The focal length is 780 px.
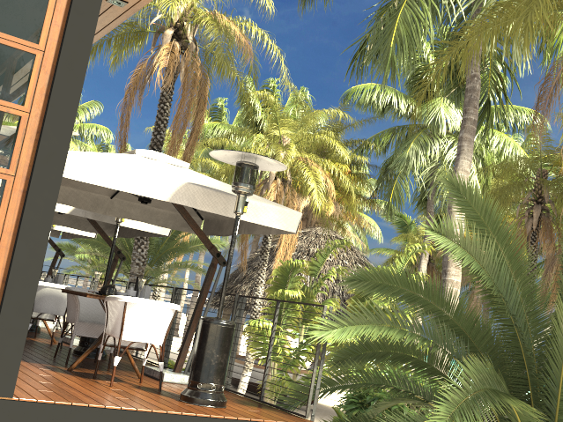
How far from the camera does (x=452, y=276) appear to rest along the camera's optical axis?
14.5 meters

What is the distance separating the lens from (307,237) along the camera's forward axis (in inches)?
1074

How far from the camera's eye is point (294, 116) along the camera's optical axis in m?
42.8

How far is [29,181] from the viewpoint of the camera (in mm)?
5481

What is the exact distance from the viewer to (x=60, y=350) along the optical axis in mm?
9844

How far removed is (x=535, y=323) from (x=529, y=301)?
0.22 m

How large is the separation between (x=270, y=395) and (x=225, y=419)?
10.3m

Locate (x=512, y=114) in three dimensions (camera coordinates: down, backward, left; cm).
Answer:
(-398, -3176, -956)

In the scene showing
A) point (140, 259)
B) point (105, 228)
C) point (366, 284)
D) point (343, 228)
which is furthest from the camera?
point (343, 228)

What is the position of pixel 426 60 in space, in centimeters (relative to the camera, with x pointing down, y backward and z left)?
(-613, -3143, -592)

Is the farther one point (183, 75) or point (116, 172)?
point (183, 75)

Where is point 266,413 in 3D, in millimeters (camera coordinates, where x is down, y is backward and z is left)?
(1731, -6705, 124)

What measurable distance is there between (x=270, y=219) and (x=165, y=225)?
7.83 feet

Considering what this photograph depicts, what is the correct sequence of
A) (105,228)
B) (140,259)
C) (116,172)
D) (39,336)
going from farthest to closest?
(140,259), (105,228), (39,336), (116,172)

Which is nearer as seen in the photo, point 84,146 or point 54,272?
point 54,272

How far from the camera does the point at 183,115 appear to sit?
69.7 ft

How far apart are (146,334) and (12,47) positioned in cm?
277

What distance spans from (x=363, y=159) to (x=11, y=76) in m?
28.5

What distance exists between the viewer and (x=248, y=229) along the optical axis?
28.6ft

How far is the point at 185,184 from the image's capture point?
7.17m

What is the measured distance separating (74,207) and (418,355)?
15.4 ft

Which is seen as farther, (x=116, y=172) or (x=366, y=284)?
(x=366, y=284)

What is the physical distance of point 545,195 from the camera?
74.2 feet
